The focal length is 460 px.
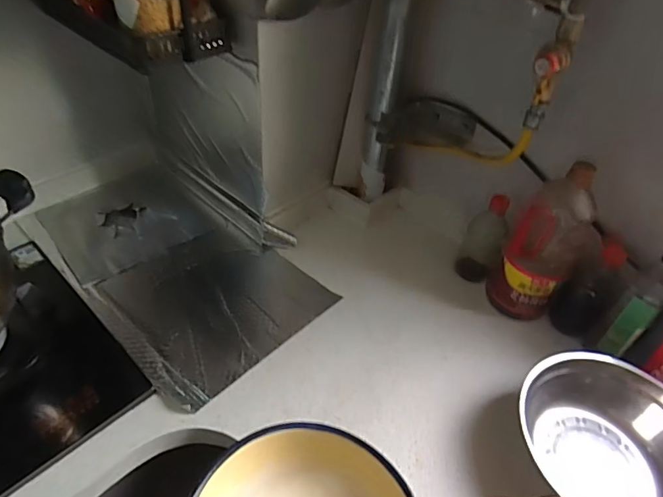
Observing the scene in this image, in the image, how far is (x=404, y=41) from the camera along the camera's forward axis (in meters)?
0.815

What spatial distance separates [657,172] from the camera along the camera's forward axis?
0.785 meters

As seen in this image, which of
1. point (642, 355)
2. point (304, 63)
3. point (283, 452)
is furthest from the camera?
point (304, 63)

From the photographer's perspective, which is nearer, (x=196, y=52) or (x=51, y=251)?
(x=196, y=52)

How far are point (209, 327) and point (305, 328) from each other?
16.4cm

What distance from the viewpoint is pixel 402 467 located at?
64.1cm

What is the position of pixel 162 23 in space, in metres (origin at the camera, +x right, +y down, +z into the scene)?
(-0.233, -0.309, 0.628)

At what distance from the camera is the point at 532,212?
0.745m

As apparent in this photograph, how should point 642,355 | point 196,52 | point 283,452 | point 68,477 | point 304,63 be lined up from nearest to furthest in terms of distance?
1. point 283,452
2. point 68,477
3. point 196,52
4. point 642,355
5. point 304,63

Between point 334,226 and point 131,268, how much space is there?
0.427m

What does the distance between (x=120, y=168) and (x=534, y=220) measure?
2.941ft

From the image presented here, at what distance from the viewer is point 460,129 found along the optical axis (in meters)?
0.891

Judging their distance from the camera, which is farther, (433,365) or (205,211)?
(205,211)

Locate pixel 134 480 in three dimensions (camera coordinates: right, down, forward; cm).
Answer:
(-36.0, 42.3, 83.3)

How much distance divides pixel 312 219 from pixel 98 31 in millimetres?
528

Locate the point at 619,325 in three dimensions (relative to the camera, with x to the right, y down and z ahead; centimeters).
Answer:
(47.1, 12.6, 76.5)

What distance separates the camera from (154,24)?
2.044ft

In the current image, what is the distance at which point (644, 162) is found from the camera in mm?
804

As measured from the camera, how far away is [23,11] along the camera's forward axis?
0.837 meters

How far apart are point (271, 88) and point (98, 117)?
18.74 inches

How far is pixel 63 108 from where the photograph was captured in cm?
96.4

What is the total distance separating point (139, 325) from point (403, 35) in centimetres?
67.4
